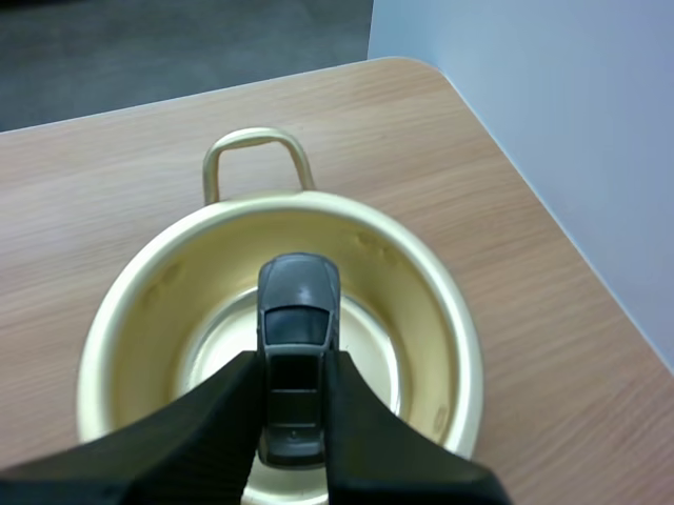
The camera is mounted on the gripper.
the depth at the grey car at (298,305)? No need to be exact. 0.12 metres
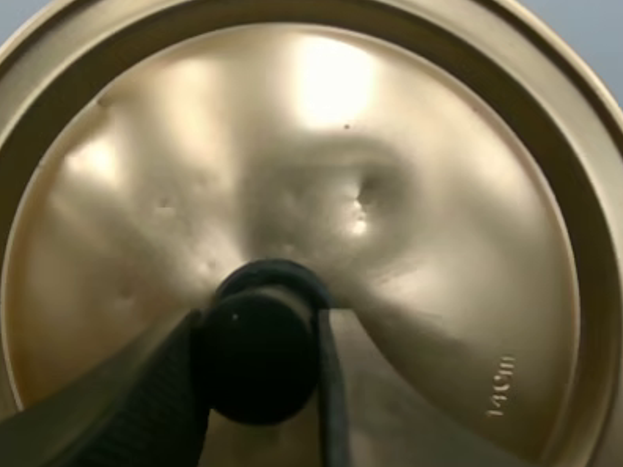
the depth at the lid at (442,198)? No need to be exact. 0.14 metres
